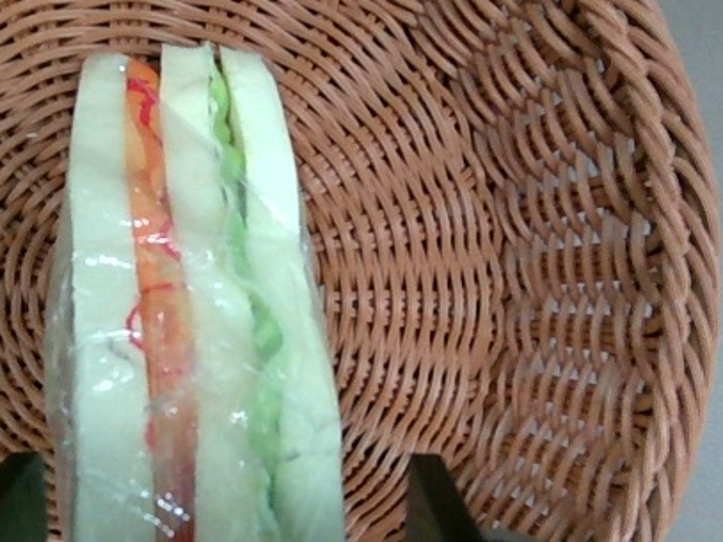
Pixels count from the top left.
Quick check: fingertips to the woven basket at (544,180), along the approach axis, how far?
The woven basket at (544,180) is 3.7 centimetres ahead.
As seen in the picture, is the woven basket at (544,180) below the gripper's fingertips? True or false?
False.
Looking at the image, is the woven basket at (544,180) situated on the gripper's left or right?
The woven basket at (544,180)? right.
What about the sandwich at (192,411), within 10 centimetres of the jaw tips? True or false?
True.
